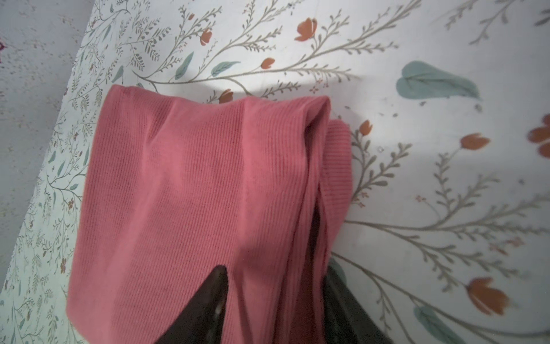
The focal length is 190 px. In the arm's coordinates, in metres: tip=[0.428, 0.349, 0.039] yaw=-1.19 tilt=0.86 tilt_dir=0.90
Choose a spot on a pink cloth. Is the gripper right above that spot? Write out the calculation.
Pink cloth: at (209, 182)
Spot straight below the gripper: (271, 277)
Offset right in the image ≈ -0.037 m
Offset up in the image ≈ 0.046 m
Image right, in the arm's axes = (cos(yaw), sin(yaw)) = (cos(-1.19), sin(-1.19)) = (0.372, -0.928)
Image up, in the arm's axes = (-sin(yaw), cos(yaw)) = (0.928, 0.372)
Move = offset right × image right + offset up × image up = -0.037 × (0.372, -0.928) + 0.046 × (0.928, 0.372) = (0.029, 0.051) m
Goal = tip + move = (0.428, 0.349) + (0.029, 0.051) = (0.457, 0.400) m
Length of the move = √(0.029² + 0.051²) = 0.059 m
Lined up (within 0.02 m)? 0.059 ≥ 0.02, so no
